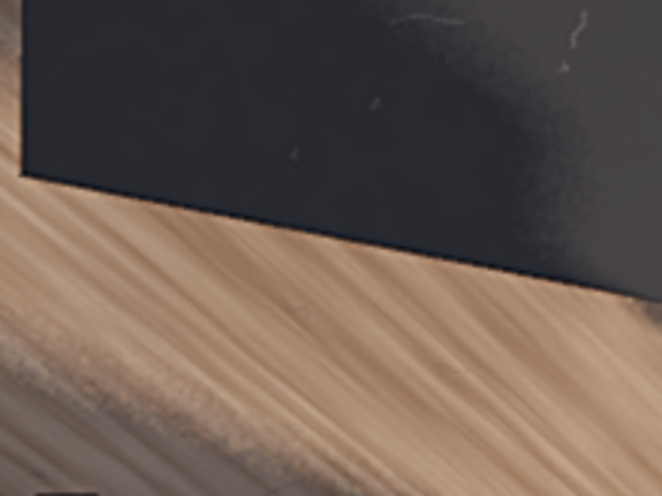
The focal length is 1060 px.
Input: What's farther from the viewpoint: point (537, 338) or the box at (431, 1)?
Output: point (537, 338)
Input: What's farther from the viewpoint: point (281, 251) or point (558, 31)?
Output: point (281, 251)
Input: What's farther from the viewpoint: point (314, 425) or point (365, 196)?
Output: point (314, 425)
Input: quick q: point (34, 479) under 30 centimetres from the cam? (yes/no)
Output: yes
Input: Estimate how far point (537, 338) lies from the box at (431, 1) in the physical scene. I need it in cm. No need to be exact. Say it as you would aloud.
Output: seven centimetres
